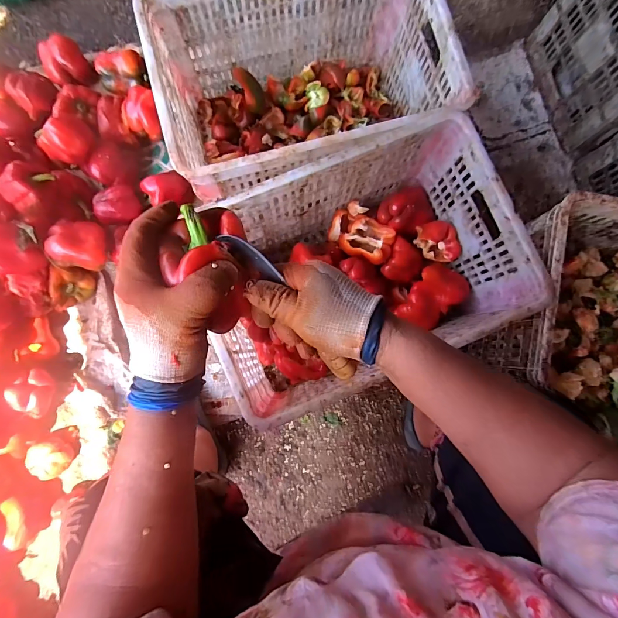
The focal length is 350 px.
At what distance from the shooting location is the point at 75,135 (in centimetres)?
71.2

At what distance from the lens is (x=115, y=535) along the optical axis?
0.259 metres

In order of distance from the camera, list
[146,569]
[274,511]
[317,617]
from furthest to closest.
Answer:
[274,511]
[146,569]
[317,617]

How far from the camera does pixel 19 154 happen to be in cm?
75.5

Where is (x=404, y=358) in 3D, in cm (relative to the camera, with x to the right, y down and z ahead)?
(7.8, 4.0, 28.4)

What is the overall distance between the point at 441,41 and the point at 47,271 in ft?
2.869

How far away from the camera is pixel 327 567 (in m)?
0.328

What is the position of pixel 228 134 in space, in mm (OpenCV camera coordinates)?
(-188, -407, 813)

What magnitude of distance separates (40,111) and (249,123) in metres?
0.464

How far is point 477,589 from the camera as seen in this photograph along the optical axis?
222mm

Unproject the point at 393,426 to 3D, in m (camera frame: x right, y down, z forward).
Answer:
(0.190, 0.264, 0.785)

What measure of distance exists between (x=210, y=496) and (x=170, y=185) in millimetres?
656

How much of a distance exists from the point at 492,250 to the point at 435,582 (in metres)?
0.543

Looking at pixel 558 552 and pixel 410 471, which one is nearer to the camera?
pixel 558 552

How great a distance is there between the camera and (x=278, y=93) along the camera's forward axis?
2.662ft

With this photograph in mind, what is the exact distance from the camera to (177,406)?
11.16 inches

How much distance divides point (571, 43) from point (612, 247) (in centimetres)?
49.7

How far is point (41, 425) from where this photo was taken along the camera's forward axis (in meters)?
0.727

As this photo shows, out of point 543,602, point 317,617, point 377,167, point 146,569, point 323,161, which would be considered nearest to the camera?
point 543,602

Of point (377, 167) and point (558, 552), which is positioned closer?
point (558, 552)

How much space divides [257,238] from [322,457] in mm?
501

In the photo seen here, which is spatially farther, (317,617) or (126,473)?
(126,473)

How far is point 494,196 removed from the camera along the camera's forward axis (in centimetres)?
56.2
